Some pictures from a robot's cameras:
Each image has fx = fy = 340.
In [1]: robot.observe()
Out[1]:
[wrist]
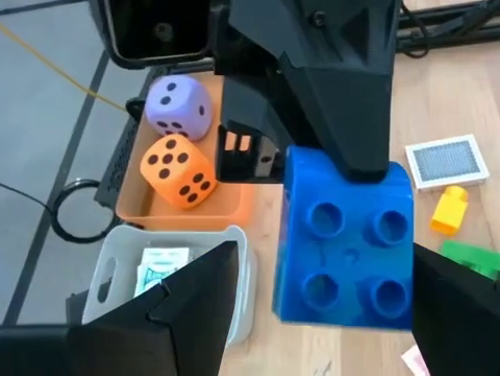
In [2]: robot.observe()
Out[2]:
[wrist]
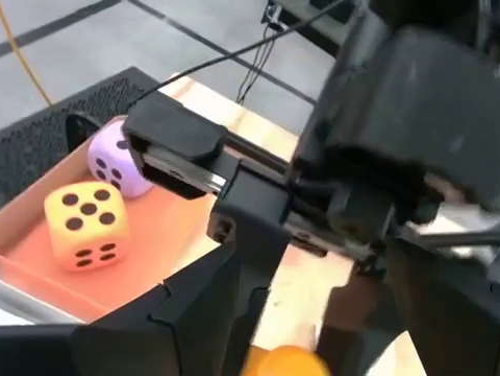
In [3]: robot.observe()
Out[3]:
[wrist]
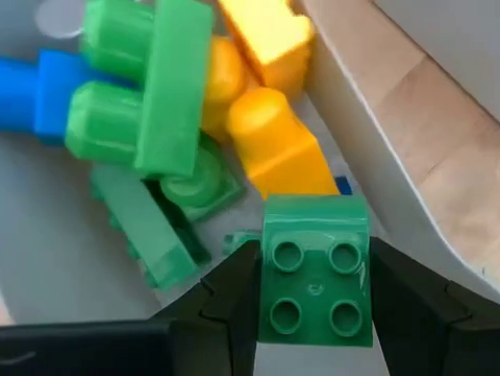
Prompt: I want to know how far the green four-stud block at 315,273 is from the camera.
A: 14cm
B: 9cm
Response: B

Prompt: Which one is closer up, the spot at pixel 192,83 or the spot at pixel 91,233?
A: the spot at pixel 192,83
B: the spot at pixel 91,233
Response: A

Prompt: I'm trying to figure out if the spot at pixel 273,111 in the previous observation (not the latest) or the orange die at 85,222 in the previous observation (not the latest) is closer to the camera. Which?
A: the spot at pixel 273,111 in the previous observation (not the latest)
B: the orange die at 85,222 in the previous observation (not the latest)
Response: B

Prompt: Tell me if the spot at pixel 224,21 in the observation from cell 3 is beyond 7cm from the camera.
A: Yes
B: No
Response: A

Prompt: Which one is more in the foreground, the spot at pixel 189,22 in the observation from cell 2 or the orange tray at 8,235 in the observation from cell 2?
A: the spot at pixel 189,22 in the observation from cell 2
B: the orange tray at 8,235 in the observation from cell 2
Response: B

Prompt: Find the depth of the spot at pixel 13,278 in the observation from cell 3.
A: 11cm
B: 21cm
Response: A

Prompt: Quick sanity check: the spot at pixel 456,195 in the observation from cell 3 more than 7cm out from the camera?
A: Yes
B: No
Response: A

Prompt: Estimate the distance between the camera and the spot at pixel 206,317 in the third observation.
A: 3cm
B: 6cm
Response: B

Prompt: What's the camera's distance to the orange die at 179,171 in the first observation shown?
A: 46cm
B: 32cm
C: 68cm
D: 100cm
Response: A

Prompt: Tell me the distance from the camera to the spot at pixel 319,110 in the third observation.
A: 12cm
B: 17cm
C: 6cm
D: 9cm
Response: B

